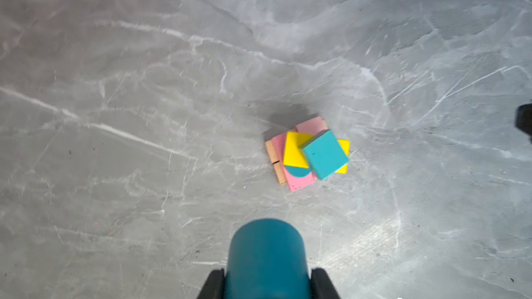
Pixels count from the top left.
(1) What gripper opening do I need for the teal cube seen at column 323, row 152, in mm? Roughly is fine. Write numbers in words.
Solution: thirty millimetres
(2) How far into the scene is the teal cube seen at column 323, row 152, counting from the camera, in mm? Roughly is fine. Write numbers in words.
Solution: two hundred thirty-five millimetres
